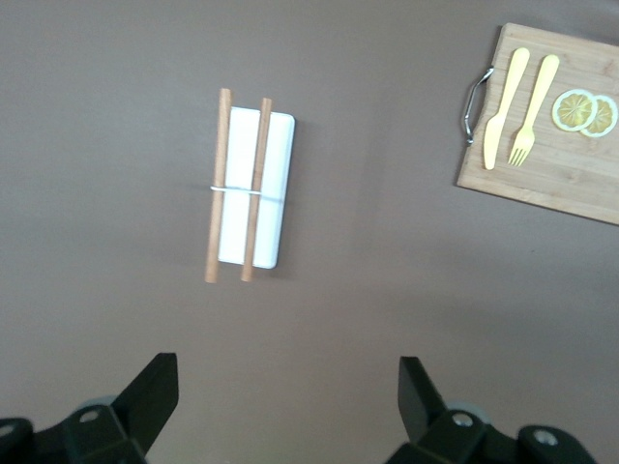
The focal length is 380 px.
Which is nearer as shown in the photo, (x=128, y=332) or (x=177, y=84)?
(x=177, y=84)

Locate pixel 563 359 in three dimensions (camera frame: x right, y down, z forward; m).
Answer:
(0.408, 0.200, 0.604)

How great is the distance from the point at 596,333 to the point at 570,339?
41 millimetres

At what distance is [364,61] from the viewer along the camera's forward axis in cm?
56.0

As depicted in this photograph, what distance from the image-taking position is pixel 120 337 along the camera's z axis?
2.081 feet

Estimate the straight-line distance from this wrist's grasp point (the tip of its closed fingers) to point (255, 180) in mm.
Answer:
357

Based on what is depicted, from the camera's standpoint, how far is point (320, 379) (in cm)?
62.7

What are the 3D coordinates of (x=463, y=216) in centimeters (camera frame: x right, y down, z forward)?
(23.6, -3.1, 58.3)

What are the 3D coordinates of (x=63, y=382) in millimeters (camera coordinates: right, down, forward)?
(-435, 256, 649)

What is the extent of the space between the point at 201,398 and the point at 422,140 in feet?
1.841

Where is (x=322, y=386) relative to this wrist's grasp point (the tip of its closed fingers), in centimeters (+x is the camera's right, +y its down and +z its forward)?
(2.7, 19.0, 46.5)

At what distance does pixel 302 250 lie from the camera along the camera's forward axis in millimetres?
601

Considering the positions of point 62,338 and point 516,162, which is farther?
point 62,338

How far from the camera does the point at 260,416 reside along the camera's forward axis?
641 millimetres

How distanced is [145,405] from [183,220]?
51.0 cm

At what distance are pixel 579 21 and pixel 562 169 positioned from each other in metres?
0.212

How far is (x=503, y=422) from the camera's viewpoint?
2.042 feet

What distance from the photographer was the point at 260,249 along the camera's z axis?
1.907ft

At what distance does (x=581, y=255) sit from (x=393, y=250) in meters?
0.294

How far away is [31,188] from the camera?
0.607m

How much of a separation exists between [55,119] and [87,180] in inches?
4.18

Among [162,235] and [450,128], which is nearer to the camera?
[450,128]

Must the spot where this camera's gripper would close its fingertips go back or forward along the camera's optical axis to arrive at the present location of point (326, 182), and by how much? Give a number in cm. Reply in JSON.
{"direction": "forward", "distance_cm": 42.1}

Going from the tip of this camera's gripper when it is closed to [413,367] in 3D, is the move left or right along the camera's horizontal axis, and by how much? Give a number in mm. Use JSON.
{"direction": "right", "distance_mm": 48}

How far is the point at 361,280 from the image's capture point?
60.3cm
